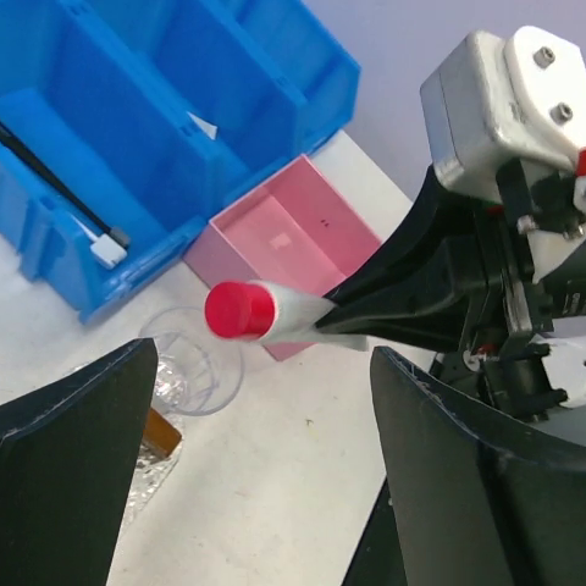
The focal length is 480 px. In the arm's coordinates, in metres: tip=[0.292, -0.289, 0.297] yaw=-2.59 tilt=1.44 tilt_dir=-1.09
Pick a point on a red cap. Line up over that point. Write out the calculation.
Red cap: pixel (239, 308)
Going straight down, the gripper lands at: (84, 482)
Gap right in the picture ≈ 0.013 m
Gap up in the picture ≈ 0.042 m
Picture right, in the arm's axes = (cos(yaw), sin(yaw)) = (cos(-2.59), sin(-2.59)) = (-0.852, -0.524)
Picture up, in the arm's axes = (-sin(yaw), cos(yaw)) = (0.524, -0.852)
Move = gap right · picture right + gap up · picture up = 0.013 · (-0.852, -0.524) + 0.042 · (0.524, -0.852) = (0.011, -0.043) m
New position = tip + move = (0.292, -0.289) + (0.011, -0.043) = (0.303, -0.332) m
Length of the move = √(0.011² + (-0.043)²) = 0.044 m
Already lined up (within 0.02 m)? 0.044 ≥ 0.02, so no
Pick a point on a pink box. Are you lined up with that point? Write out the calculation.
Pink box: pixel (292, 235)
Going straight down, the gripper lands at: (84, 482)
Gap right in the picture ≈ 0.175 m
Gap up in the picture ≈ 0.298 m
Picture right, in the arm's axes = (cos(yaw), sin(yaw)) = (cos(-2.59), sin(-2.59)) = (-0.852, -0.524)
Picture up, in the arm's axes = (-sin(yaw), cos(yaw)) = (0.524, -0.852)
Move = gap right · picture right + gap up · picture up = 0.175 · (-0.852, -0.524) + 0.298 · (0.524, -0.852) = (0.007, -0.346) m
New position = tip + move = (0.292, -0.289) + (0.007, -0.346) = (0.299, -0.635) m
Length of the move = √(0.007² + (-0.346)²) = 0.346 m
Lined up (within 0.02 m)? 0.346 ≥ 0.02, so no
